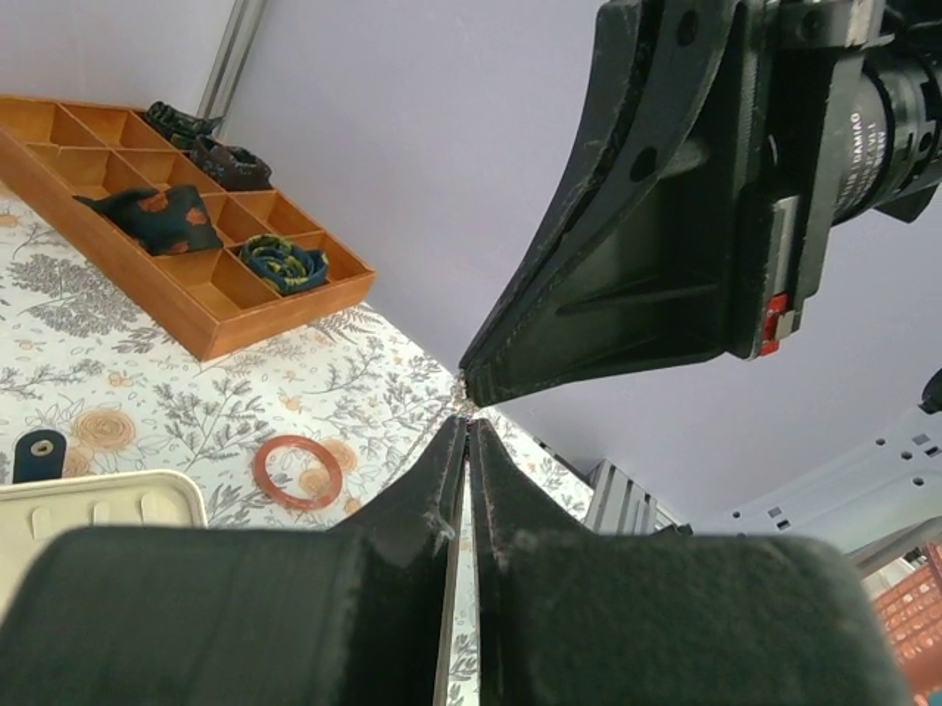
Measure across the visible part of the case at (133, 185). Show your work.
Real size ≈ 35.8 cm
Opposite edges: (31, 98), (298, 325)
Size in pixels = √((298 − 31)² + (325 − 98)²) = 350 px
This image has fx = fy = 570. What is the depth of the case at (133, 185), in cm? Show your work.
Depth = focal length × real size ÷ size in pixels = 570 × 35.8 ÷ 350 = 58.3 cm
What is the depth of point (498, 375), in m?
0.167
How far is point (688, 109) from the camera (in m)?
0.139
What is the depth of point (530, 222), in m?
0.711
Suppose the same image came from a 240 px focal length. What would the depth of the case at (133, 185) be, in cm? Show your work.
Depth = focal length × real size ÷ size in pixels = 240 × 35.8 ÷ 350 = 24.5 cm
